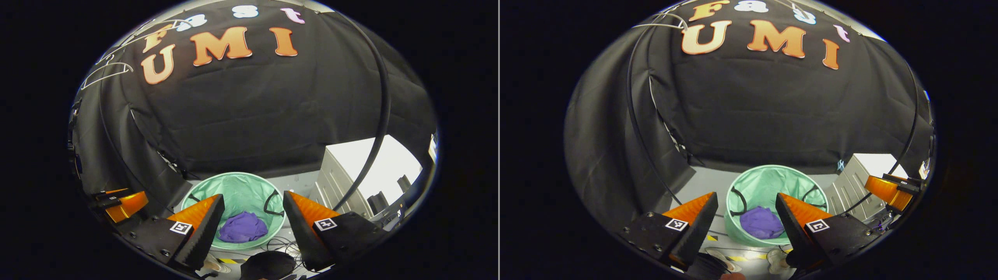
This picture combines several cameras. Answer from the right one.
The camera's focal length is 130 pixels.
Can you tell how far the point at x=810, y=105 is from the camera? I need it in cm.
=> It's roughly 69 cm from the lens.
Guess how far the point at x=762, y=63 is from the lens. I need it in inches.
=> Estimated at 22 in.
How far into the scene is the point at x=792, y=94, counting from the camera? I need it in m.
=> 0.66 m.
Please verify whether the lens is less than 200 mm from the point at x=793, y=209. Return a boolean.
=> true
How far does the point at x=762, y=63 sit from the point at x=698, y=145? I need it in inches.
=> approx 30 in
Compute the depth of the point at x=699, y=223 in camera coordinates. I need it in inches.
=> Depth: 3 in.
